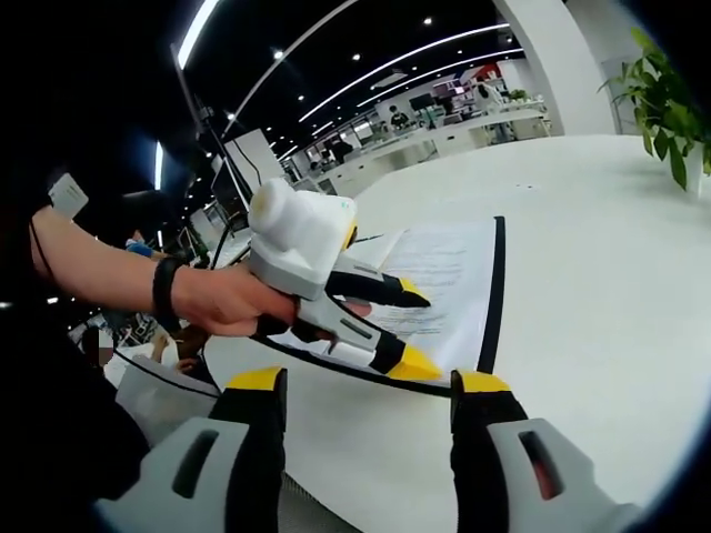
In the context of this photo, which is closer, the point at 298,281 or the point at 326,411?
the point at 298,281

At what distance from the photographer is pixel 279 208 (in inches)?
5.11

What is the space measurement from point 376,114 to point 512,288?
6.115m

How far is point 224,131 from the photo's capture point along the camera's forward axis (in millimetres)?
3339

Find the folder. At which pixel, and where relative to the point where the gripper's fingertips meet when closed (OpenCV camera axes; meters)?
[494, 301], offset (0.141, -0.029, 0.106)

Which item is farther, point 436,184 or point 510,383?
point 436,184

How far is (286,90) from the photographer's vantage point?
347.5cm

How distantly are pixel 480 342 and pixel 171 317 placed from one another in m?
0.297

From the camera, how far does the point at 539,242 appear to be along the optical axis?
26.3 cm

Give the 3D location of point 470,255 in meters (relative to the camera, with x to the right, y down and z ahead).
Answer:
(0.149, -0.022, 0.308)

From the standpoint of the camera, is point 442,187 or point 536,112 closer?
point 442,187

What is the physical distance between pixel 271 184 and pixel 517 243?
319 millimetres

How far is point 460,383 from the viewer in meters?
0.086

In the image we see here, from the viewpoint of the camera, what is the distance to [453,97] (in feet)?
11.871

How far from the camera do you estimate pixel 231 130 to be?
3.628m

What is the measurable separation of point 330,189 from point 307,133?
9.374 ft

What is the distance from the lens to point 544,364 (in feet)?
0.482

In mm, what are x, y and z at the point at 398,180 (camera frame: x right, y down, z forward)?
(142, -385, 932)
